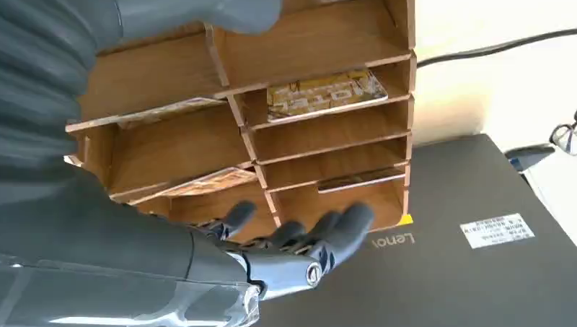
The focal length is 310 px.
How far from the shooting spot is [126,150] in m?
0.224

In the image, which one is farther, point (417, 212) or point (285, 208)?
point (417, 212)

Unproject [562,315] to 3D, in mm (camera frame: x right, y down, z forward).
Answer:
(246, 136, 274)

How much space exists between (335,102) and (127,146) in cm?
16.2

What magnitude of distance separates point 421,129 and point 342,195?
0.670 feet

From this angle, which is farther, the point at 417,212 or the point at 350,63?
the point at 417,212

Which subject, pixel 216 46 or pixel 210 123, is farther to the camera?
pixel 210 123

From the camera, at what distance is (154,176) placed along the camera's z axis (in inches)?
8.27

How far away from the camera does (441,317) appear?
0.960 feet

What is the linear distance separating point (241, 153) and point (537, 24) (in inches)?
11.21

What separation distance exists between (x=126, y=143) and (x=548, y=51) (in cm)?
39.9

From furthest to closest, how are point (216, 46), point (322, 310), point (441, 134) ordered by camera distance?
point (441, 134), point (322, 310), point (216, 46)

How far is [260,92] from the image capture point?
19.5cm

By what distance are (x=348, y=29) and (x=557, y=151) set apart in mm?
565

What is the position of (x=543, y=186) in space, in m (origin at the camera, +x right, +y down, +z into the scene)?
(0.526, 0.048, 0.634)

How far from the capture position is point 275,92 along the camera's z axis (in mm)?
162

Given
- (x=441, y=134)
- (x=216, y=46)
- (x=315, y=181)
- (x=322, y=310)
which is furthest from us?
(x=441, y=134)

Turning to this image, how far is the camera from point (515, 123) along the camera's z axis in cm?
43.7

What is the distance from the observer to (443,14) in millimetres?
246

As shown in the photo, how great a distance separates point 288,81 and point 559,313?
0.321 meters

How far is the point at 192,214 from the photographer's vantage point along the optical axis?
10.91 inches

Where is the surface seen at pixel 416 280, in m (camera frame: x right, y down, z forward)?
(0.133, 0.121, 0.320)

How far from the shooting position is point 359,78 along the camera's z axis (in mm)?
156
